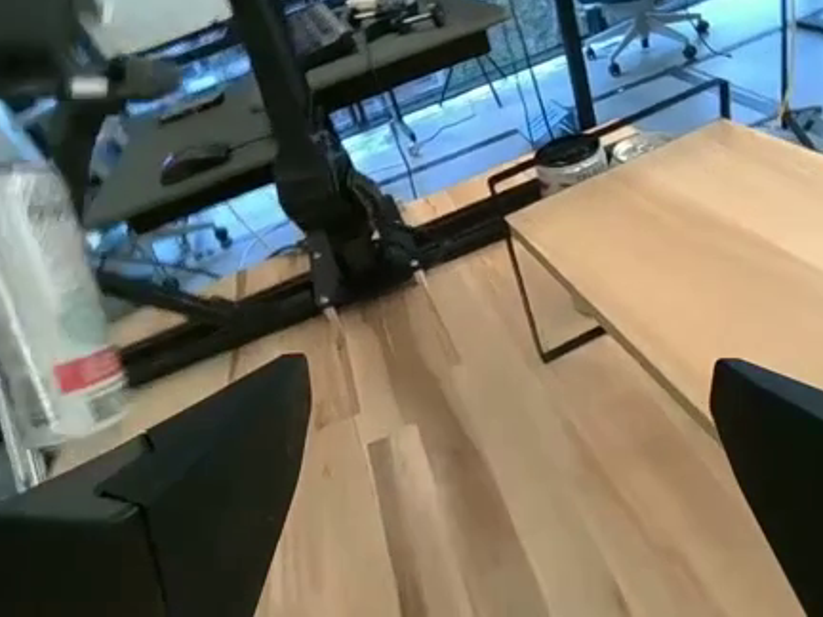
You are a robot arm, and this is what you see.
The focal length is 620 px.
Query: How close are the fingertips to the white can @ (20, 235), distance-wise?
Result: 12.9 in
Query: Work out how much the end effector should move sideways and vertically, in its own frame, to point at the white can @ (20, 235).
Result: 9.8 in to the left, 1.5 in down
